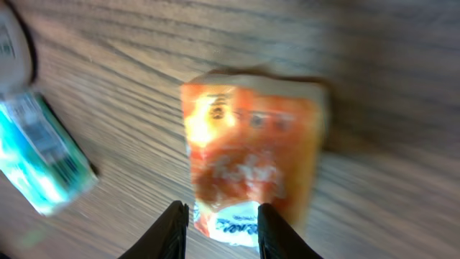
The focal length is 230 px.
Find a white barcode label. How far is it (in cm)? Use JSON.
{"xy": [23, 107], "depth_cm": 14.9}
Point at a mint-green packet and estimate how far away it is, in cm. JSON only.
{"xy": [45, 167], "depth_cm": 14.9}
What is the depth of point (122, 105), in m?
0.136
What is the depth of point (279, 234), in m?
0.067
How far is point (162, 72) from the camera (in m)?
0.117
